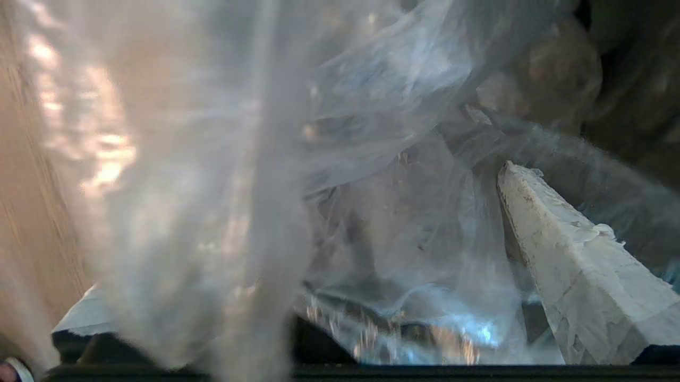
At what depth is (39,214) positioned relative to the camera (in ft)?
2.61

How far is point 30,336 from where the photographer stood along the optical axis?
3.397 feet

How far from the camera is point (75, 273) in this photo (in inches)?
32.46

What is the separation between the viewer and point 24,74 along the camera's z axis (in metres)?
0.64

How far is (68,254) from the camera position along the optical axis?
0.81 m

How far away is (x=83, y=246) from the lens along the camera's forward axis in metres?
0.76

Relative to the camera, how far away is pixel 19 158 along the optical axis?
750 millimetres

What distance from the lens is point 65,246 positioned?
799 mm
